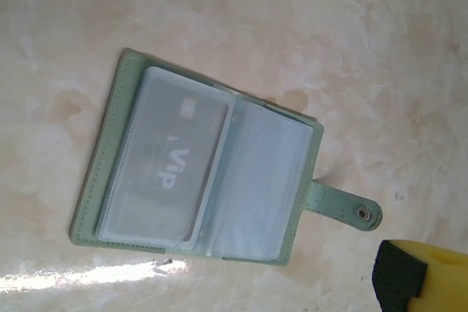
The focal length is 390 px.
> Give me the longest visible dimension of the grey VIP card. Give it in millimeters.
94mm
